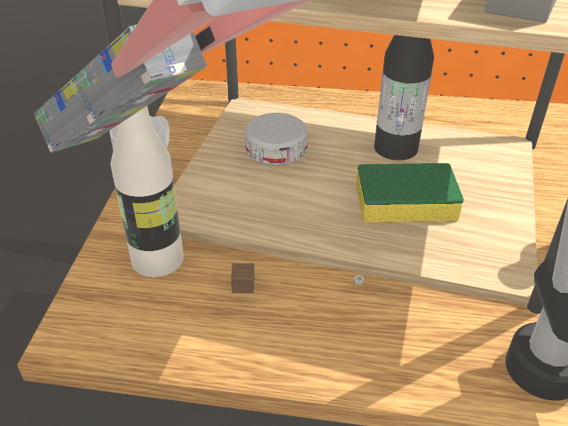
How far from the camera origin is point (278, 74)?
1111 millimetres

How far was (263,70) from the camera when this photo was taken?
1.110 m

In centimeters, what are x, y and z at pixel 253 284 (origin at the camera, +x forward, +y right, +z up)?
(66.9, -3.3, -7.6)

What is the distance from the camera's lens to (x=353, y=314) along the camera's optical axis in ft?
2.156

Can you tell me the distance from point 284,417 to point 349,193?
62.6 cm

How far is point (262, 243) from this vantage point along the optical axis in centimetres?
72.0

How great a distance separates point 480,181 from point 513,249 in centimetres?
12.7

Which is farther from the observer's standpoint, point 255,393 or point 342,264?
point 342,264

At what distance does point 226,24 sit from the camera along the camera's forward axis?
38.5 centimetres

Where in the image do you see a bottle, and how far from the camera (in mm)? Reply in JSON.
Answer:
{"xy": [146, 197], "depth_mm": 624}

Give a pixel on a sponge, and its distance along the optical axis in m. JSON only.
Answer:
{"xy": [408, 193], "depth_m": 0.739}

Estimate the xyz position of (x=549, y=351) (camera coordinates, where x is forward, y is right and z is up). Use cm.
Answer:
(56.0, 23.4, -12.1)

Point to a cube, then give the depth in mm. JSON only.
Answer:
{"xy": [242, 278], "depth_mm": 664}

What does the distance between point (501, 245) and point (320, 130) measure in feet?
1.015

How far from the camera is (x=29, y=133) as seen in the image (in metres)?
2.019

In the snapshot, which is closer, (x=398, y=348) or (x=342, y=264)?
(x=398, y=348)

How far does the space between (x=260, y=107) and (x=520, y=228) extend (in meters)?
0.415

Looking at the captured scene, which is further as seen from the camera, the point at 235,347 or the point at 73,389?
the point at 73,389

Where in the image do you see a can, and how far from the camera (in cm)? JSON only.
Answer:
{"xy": [276, 138], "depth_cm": 82.2}

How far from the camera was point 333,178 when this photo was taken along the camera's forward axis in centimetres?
81.5

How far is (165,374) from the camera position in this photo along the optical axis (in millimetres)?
598
